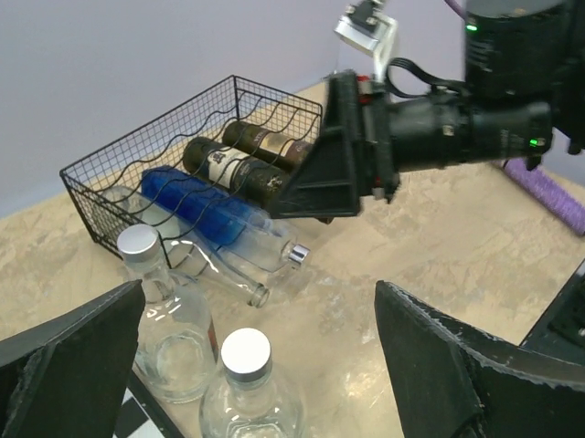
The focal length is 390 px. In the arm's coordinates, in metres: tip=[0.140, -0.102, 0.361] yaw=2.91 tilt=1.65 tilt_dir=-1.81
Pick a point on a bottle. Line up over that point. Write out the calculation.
Bottle: at (175, 356)
Spot straight below the gripper: below the picture
Offset right in the picture ≈ -0.092 m
Offset up in the picture ≈ 0.098 m
Picture right, in the arm's axes = (cos(yaw), sin(yaw)) = (cos(2.91), sin(2.91)) = (-0.973, 0.230)
Picture up, in the arm's axes = (-sin(yaw), cos(yaw)) = (-0.230, -0.973)
Move = offset right × picture right + offset up × picture up = -0.092 × (-0.973, 0.230) + 0.098 × (-0.230, -0.973) = (0.067, -0.117) m
Target = tip + move = (0.140, -0.102) + (0.067, -0.117) = (0.207, -0.219) m
Length of the move = √(0.067² + (-0.117)²) = 0.135 m
Lined up to begin with (within 0.02 m)? 0.135 ≥ 0.02, so no
